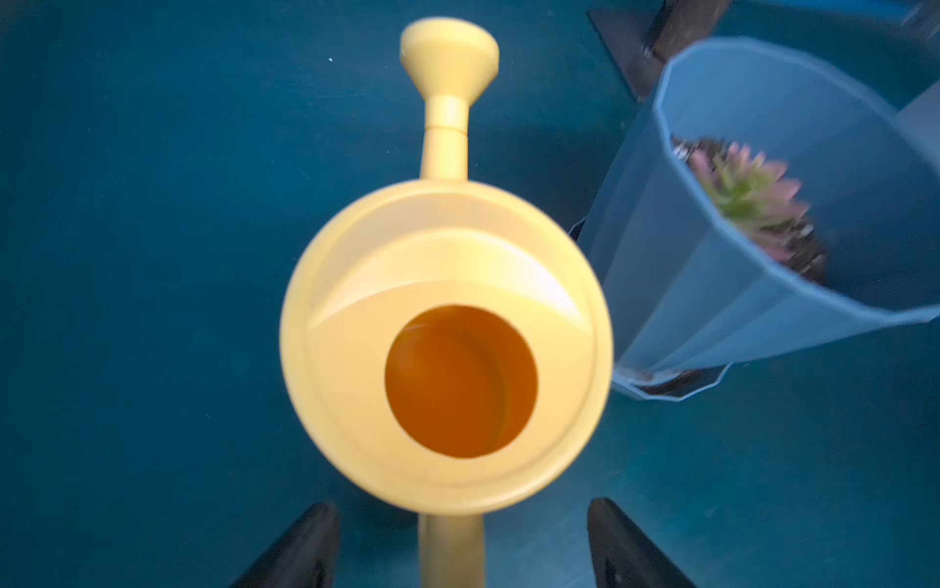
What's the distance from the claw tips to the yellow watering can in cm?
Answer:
approx. 5.5 cm
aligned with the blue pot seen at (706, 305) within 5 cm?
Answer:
no
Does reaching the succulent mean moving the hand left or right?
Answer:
right
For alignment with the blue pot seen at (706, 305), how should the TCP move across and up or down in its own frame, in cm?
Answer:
9.8 cm right, 3.3 cm up
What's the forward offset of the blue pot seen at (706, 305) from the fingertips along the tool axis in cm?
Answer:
approx. 5.8 cm
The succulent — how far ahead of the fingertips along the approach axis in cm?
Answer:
approx. 9.5 cm
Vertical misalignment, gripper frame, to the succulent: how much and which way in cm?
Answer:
7.2 cm up
